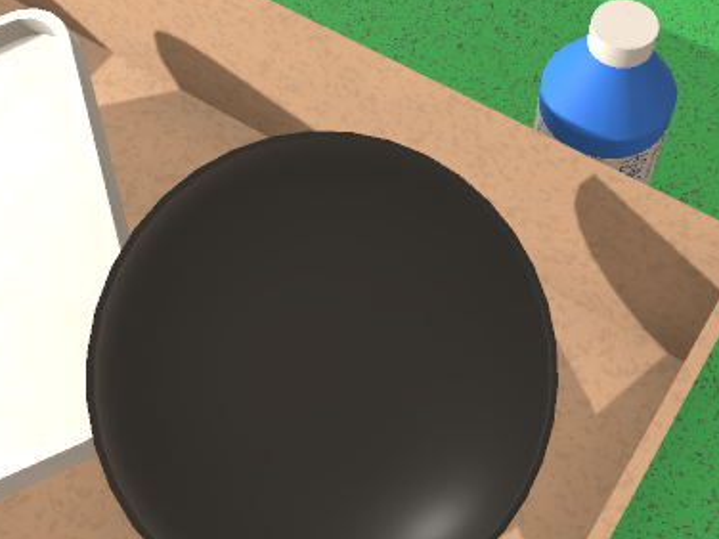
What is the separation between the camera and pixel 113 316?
1.432 feet

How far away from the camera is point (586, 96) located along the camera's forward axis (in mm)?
501

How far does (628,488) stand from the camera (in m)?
0.410

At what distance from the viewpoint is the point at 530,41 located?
67.1 cm

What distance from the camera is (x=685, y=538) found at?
0.520 meters

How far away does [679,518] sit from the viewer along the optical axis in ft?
1.720

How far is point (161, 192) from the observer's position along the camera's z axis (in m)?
0.622

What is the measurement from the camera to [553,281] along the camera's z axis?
0.574 m

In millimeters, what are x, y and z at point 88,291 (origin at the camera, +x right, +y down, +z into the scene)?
(-129, 10, 521)

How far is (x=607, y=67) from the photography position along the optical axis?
0.492 m

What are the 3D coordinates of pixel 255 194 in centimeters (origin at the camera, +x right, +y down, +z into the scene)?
(-4.5, -3.3, 47.2)
